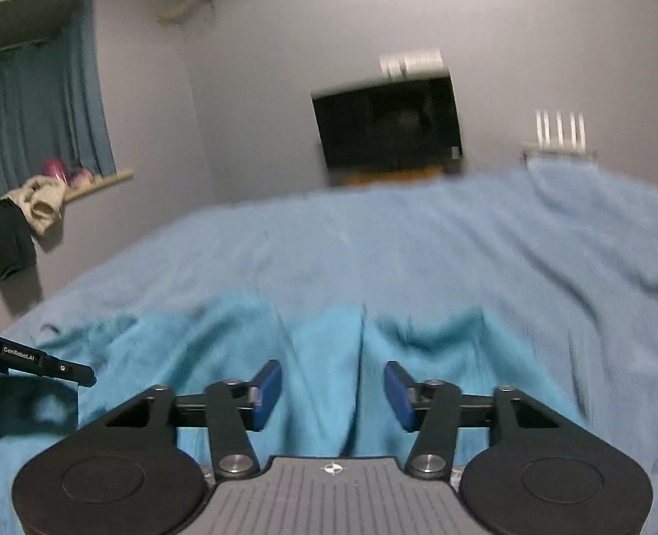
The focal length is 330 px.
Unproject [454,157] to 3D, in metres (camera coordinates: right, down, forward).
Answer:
(0.685, -0.610, 1.640)

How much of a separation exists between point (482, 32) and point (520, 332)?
73.26 inches

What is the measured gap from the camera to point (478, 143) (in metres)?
1.652

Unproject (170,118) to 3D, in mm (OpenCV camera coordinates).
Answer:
(-1198, -1149, 2101)

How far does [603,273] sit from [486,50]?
5.529 feet

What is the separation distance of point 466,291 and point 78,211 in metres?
2.048

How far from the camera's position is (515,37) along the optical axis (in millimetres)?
1276

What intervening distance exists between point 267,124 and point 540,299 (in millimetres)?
2178

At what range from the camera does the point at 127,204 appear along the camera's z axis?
183.9 centimetres

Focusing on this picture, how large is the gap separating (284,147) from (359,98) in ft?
2.275

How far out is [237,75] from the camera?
2057 millimetres

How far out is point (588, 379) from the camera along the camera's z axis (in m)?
0.212

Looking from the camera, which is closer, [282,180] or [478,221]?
[478,221]

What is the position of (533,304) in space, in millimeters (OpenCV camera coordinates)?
(261, 43, 360)

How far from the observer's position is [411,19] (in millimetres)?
1476

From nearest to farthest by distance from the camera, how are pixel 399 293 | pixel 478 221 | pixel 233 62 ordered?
1. pixel 399 293
2. pixel 478 221
3. pixel 233 62

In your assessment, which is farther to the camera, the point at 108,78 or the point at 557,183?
the point at 108,78

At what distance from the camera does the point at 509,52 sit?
4.385 ft

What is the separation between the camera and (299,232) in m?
0.762

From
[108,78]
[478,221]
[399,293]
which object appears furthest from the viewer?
[108,78]

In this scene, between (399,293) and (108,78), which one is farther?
(108,78)

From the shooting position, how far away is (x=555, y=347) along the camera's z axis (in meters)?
0.275

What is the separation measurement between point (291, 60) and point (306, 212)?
1.581 metres
